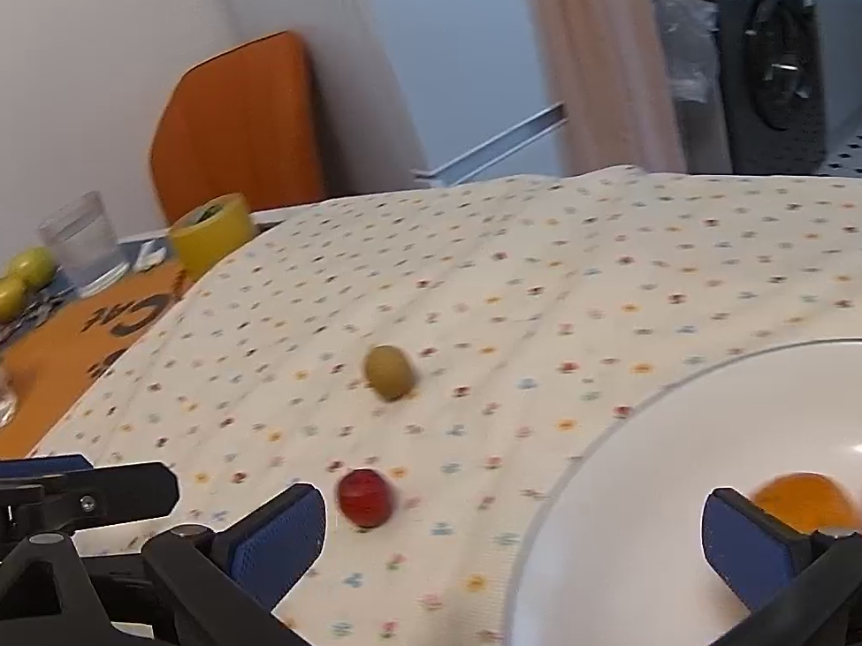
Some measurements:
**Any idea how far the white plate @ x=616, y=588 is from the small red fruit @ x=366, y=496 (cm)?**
Somewhere around 11.5 cm.

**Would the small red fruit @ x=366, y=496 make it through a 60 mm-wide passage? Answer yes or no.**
Yes

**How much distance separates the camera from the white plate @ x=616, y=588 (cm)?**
About 19.5 cm.

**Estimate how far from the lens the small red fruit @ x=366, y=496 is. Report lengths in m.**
Somewhere near 0.262 m.

